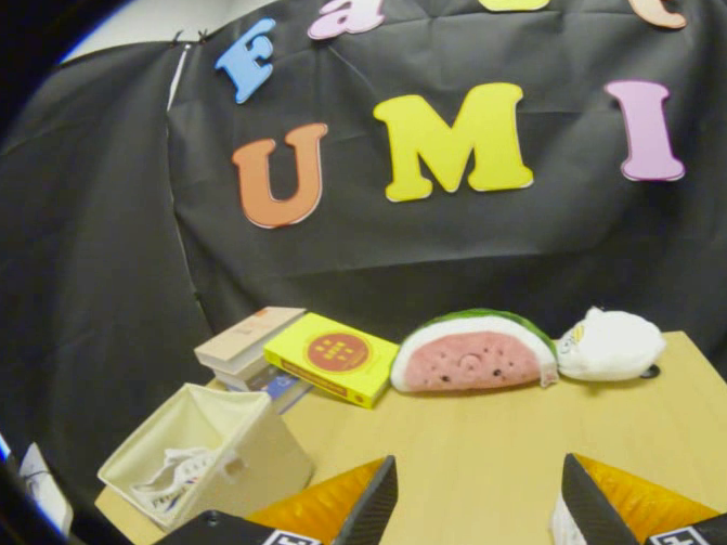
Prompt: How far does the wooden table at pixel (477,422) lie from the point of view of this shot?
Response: About 477 mm

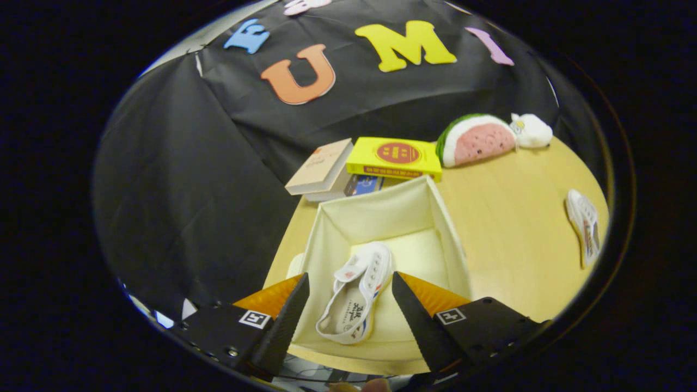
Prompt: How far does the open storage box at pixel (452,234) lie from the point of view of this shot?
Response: About 172 mm

